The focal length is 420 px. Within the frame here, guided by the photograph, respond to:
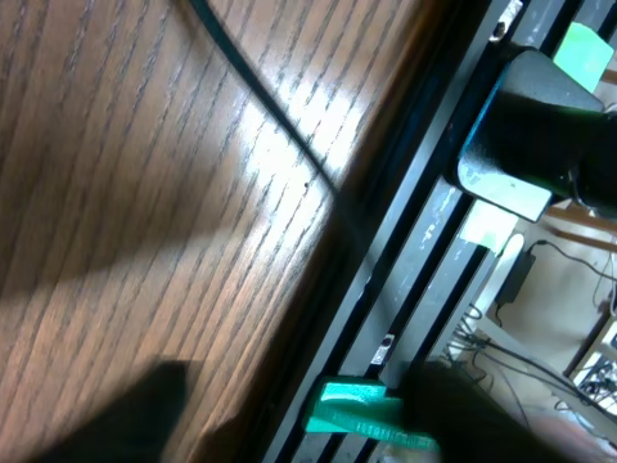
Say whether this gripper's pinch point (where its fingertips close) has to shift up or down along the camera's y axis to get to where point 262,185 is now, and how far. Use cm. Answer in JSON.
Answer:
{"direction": "up", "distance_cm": 4.8}

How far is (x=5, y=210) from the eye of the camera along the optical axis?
0.11 meters

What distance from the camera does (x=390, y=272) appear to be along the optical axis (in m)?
0.14

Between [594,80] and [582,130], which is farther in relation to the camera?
[594,80]

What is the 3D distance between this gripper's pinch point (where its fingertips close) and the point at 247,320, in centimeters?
6.1

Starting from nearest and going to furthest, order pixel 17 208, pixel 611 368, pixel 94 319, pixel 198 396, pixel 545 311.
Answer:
pixel 17 208 < pixel 94 319 < pixel 198 396 < pixel 545 311 < pixel 611 368

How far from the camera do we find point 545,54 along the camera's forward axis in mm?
133

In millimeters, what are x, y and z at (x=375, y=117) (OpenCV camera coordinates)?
(23, -38, 140)

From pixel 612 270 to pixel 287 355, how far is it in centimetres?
202.4

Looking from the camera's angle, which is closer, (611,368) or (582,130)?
(582,130)

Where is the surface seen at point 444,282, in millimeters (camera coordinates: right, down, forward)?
(50, 19, 155)

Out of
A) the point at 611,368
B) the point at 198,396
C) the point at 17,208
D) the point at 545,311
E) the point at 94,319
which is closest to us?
the point at 17,208

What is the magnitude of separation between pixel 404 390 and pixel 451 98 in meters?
0.11

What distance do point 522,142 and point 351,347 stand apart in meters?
0.09

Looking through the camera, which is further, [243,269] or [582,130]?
[243,269]

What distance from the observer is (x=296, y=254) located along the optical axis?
14.9 centimetres

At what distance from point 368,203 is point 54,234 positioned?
0.317ft

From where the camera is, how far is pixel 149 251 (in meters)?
0.13

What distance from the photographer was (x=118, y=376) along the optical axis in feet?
0.46

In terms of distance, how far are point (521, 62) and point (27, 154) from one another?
5.47 inches

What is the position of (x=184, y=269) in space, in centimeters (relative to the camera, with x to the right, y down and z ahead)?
(-4.0, 1.2, 13.5)

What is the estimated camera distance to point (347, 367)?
15.3 centimetres

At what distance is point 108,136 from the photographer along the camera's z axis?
11.1 cm

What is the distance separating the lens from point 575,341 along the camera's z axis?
1.87 meters

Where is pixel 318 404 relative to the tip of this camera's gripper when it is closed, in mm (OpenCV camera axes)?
(5, 27, 52)

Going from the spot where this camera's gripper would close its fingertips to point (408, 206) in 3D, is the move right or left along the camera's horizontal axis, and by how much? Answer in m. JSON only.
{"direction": "right", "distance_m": 0.034}

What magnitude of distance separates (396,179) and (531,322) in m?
1.79
